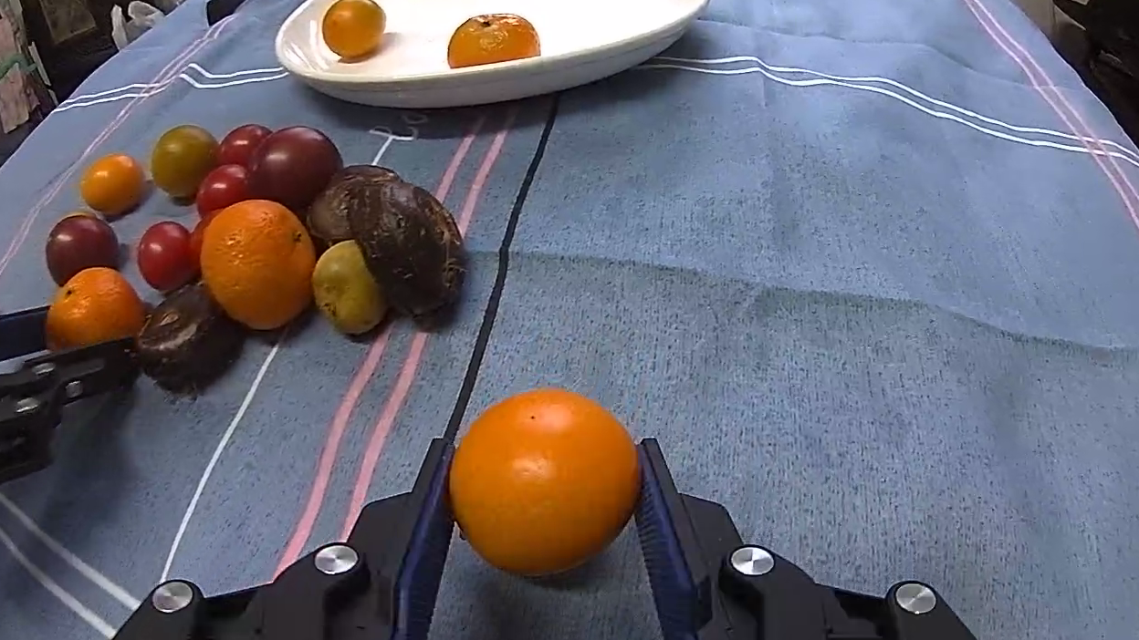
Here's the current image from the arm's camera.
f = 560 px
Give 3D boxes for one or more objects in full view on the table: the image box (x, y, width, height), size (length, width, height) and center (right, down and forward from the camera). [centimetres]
1. brown shiitake mushroom: [348, 179, 117, 139], [3.2, 3.0, 3.7], [-4.8, -1.7, 16.6] cm

